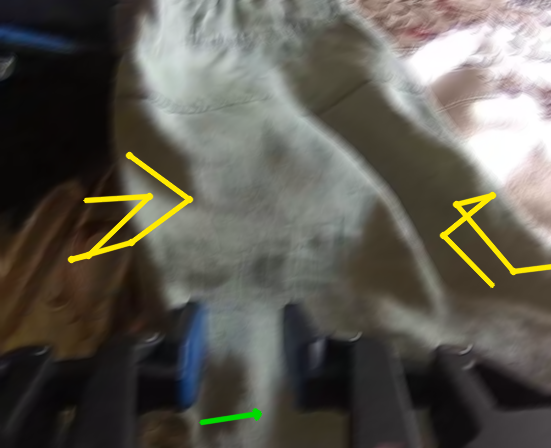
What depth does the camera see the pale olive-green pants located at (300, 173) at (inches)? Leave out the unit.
6.7
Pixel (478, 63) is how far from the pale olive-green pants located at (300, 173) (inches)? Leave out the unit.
9.7
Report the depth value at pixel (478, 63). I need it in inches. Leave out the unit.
13.5
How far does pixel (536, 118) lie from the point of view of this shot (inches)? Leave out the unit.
12.7
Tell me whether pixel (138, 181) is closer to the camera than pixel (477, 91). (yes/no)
yes
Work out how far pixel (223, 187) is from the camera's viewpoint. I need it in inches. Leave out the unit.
6.3
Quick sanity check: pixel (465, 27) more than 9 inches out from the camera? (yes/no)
yes
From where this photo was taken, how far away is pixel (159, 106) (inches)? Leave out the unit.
6.3
